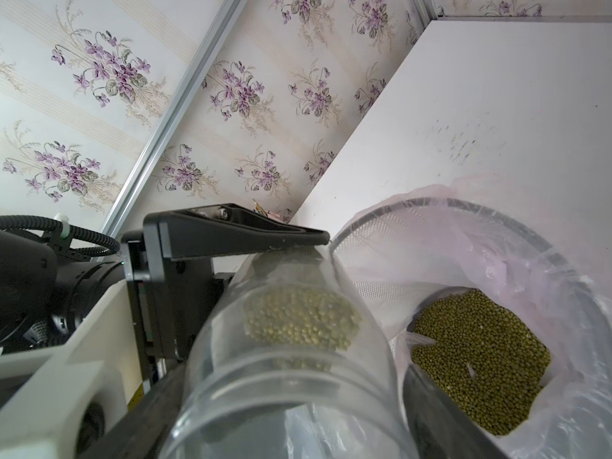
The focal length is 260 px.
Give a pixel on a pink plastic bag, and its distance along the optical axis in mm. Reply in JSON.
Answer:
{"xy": [526, 256], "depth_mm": 194}

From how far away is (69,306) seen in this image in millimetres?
142

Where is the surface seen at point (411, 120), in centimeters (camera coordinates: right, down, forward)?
(23.9, -23.3, 61.2)

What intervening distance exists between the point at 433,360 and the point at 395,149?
0.411 meters

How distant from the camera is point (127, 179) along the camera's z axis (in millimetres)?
542

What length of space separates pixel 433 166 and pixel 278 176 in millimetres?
385

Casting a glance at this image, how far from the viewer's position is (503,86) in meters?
0.506

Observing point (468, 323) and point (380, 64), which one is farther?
point (380, 64)

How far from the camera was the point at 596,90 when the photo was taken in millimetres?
417

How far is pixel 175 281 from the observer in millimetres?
138

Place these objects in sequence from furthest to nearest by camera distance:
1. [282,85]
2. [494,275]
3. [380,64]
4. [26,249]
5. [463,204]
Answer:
1. [380,64]
2. [282,85]
3. [494,275]
4. [463,204]
5. [26,249]

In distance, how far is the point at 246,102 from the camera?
0.597 metres

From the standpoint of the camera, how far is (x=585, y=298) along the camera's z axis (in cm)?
16.0

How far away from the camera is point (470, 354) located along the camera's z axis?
1.271ft

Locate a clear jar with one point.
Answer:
[281, 321]

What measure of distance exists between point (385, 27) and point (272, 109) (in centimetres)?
34.8

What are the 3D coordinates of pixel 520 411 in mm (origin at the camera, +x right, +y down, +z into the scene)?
(258, 205, 329)

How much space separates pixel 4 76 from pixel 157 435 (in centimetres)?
60.1

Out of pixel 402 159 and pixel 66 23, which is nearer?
pixel 66 23
